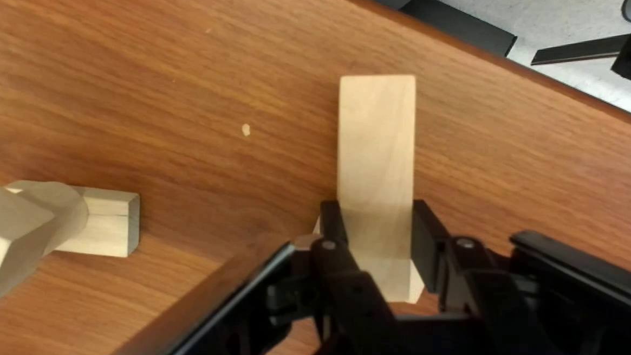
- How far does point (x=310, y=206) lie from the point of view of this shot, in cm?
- 20.5 cm
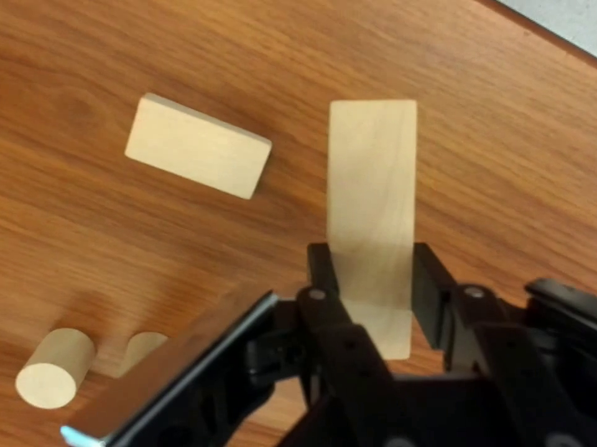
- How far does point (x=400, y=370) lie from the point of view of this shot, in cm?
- 27.1 cm
